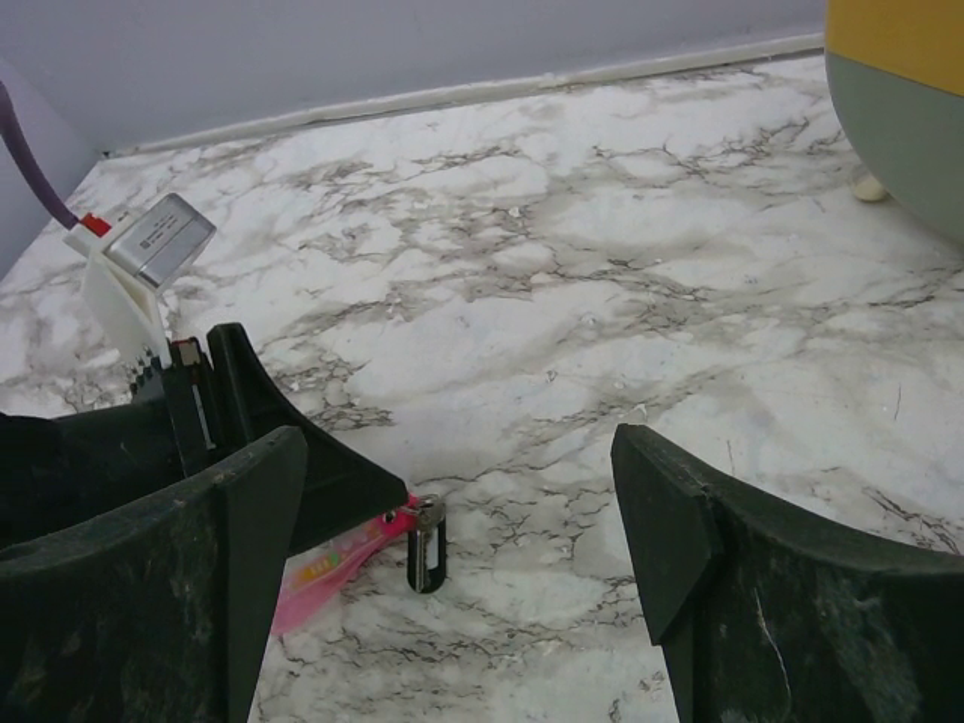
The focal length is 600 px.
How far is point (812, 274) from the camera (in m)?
0.339
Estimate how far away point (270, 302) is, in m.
0.478
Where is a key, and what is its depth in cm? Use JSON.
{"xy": [427, 541], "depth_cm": 32.1}
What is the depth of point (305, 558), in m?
0.340
